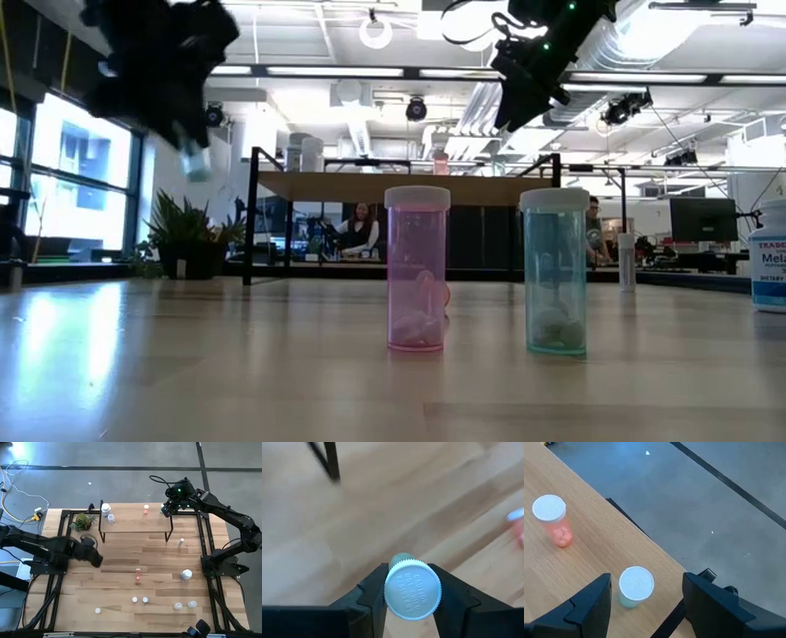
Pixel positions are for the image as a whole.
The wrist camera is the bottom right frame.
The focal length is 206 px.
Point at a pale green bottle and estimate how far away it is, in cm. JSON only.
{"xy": [635, 586], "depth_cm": 15.1}
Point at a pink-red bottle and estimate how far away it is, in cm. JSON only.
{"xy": [553, 520], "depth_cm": 16.9}
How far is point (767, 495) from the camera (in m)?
1.648
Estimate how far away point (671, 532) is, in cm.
140.2
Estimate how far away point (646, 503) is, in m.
1.479
